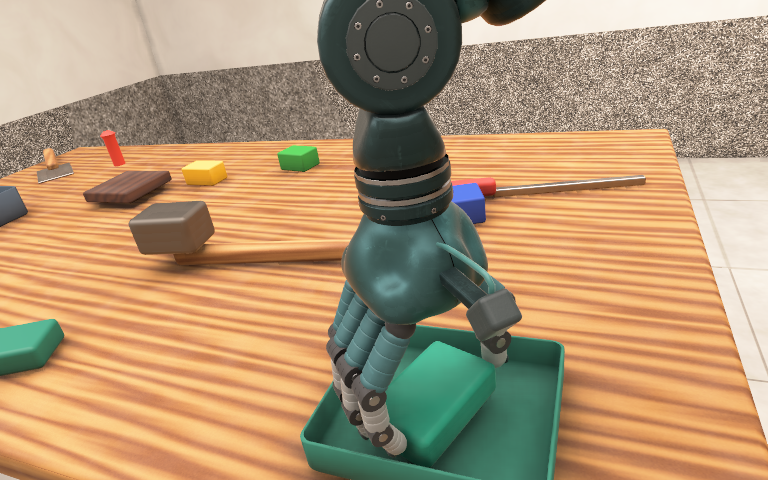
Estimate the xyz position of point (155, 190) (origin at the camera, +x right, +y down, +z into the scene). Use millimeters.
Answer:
(-475, -103, 1061)

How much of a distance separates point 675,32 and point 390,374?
288.5 cm

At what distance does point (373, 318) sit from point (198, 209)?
1.502ft

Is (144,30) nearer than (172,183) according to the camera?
No

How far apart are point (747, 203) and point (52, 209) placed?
260.5cm

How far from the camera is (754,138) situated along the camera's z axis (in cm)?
264.4

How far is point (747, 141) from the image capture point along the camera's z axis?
2.66 metres

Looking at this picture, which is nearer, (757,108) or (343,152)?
(343,152)

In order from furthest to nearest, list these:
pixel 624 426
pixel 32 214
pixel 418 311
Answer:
pixel 32 214, pixel 624 426, pixel 418 311

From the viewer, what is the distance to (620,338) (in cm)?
47.3

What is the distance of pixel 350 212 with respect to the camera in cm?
81.7

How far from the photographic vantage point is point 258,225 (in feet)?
2.70

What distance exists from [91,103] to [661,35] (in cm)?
336.8

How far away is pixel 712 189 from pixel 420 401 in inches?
102.18

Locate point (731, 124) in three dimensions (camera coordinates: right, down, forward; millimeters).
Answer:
(1806, -600, 2650)

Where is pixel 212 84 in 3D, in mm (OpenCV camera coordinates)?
(-1234, -1119, 3670)

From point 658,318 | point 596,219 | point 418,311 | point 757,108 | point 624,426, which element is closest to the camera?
point 418,311

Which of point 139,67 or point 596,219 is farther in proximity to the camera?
point 139,67

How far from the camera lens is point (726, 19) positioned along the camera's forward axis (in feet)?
8.03

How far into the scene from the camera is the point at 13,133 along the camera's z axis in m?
2.86

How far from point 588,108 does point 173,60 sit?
2.85 meters

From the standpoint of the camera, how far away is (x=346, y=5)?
23.7 cm

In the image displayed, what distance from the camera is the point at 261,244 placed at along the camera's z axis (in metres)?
0.70
